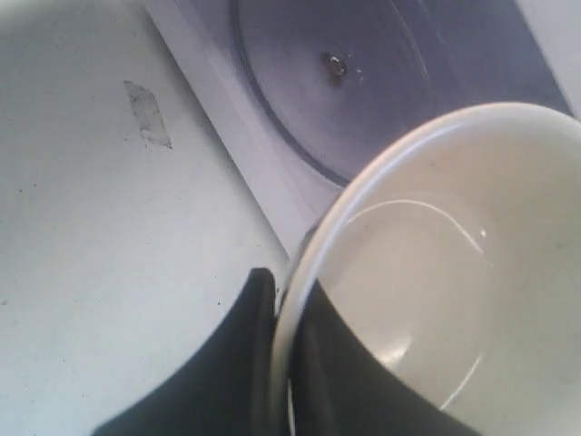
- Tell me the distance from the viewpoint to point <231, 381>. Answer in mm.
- Point <231, 381> sits about 71 mm away.
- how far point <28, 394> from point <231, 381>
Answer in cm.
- My estimate is 20.0 cm.
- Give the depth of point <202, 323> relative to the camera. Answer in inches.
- I'd estimate 11.3 in.
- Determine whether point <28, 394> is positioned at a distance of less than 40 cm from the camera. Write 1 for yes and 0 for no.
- 1
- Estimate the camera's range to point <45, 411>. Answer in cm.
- Its depth is about 22.1 cm.
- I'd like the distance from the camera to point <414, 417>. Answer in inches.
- Point <414, 417> sits about 2.5 in away.
